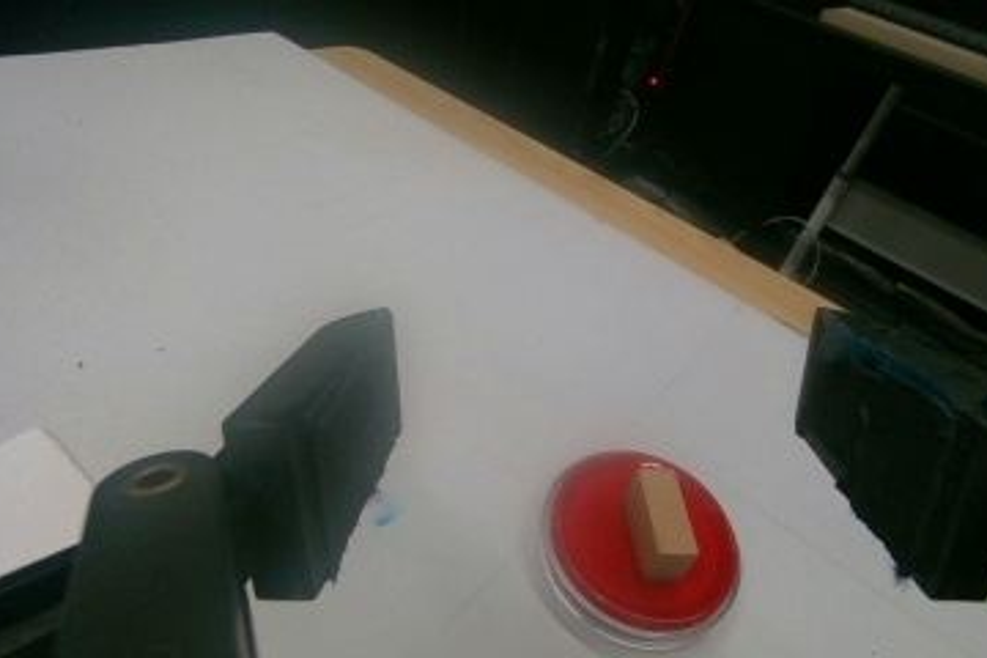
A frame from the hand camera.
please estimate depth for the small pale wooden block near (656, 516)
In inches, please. 8.3 inches.
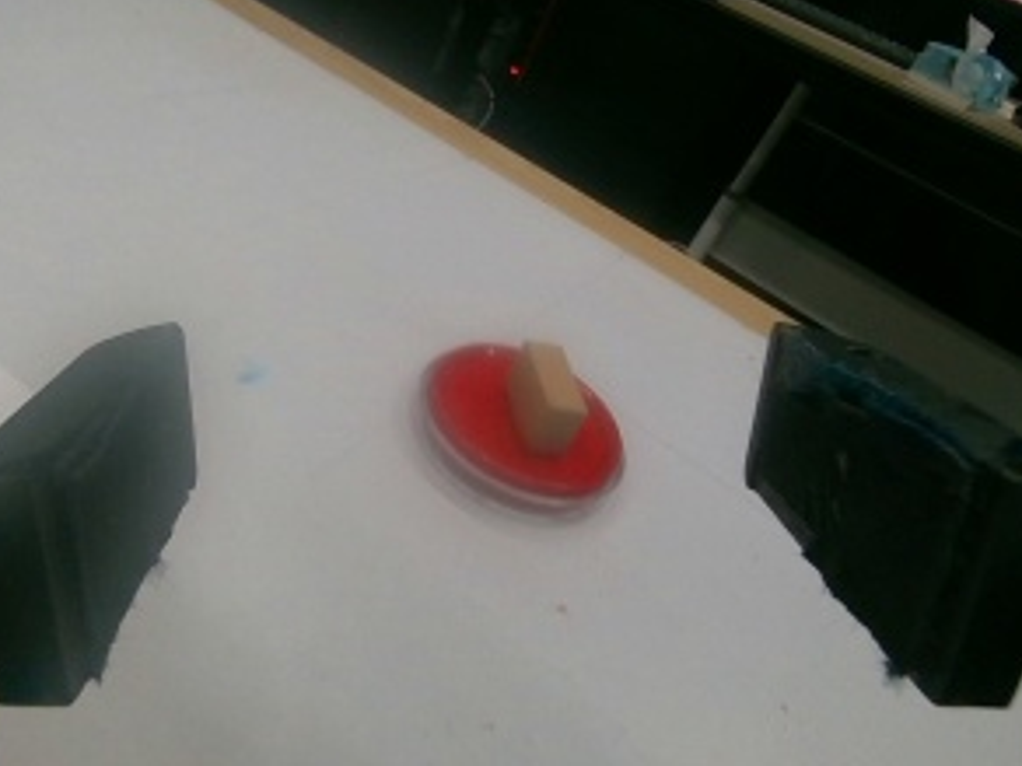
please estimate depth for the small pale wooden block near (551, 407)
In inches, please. 9.8 inches.
